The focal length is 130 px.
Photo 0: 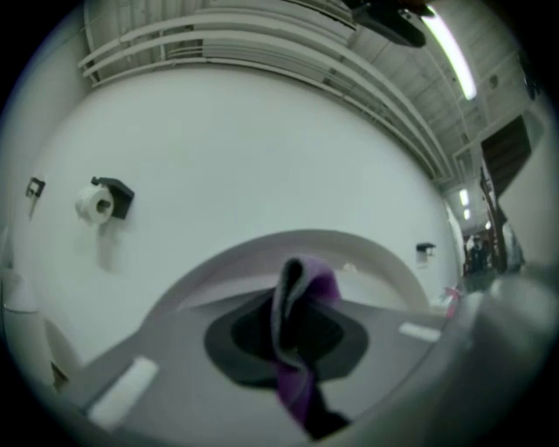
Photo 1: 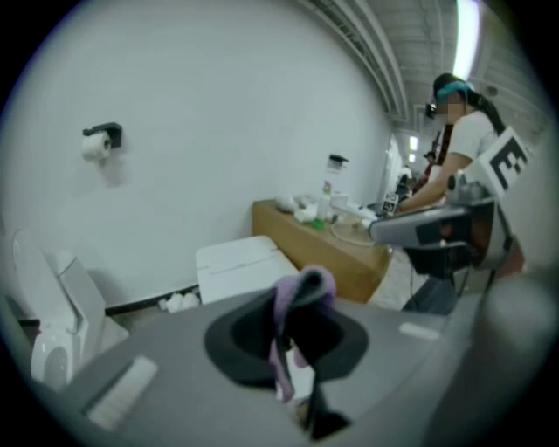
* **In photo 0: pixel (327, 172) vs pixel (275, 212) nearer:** Pixel (275, 212).
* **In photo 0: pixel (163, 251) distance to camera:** 11.4 inches.
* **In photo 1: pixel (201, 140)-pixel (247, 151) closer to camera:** Pixel (201, 140).
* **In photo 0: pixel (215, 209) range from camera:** 14.5 inches.
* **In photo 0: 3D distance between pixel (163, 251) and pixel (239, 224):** 9.2 inches.
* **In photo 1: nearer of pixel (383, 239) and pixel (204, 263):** Pixel (383, 239).
